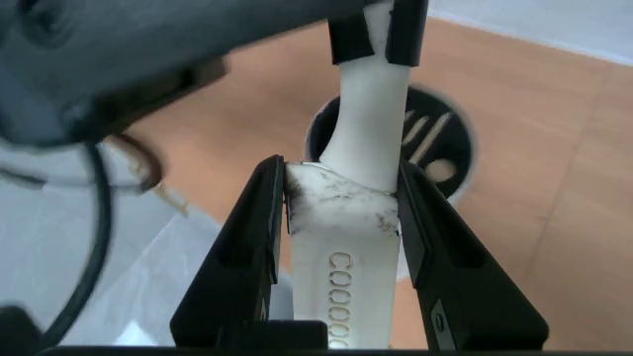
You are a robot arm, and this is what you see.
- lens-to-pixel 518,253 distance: 40.1 cm
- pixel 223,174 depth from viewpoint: 57.3 cm
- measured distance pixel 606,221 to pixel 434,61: 38.4 cm
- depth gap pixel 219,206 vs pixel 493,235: 12.2 cm
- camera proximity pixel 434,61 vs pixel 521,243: pixel 521,243
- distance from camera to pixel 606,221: 40.1 cm
